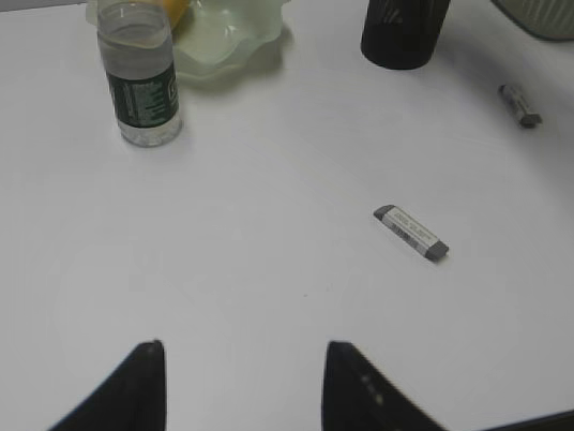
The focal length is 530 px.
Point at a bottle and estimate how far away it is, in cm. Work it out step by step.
Position in the image: (135, 32)
Edge pixels: (107, 75), (173, 67)
Apparent size = √((173 - 107)² + (75 - 67)²) = 66 px
True size ≈ 5.5 cm
Distance from the camera = focal length × true size / apparent size = 530 × 5.5 / 66 = 44.2 cm
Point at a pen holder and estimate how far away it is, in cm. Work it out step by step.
Position in the image: (401, 31)
Edge pixels: (362, 34), (438, 34)
Apparent size = 438 - 362 = 76 px
True size ≈ 7.5 cm
Distance from the camera = focal length × true size / apparent size = 530 × 7.5 / 76 = 52.3 cm
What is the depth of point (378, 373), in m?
0.10
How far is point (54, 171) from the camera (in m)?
0.47
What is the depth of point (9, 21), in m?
0.62
